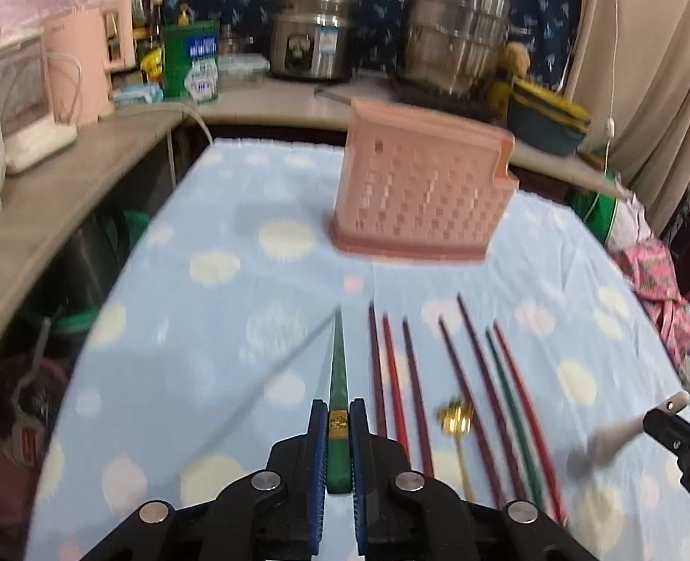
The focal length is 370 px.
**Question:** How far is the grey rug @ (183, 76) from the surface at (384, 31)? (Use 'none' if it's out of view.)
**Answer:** none

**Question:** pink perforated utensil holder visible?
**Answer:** Yes

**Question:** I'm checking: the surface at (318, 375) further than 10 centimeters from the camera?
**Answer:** Yes

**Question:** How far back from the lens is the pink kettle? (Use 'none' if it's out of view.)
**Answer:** 44.6 centimeters

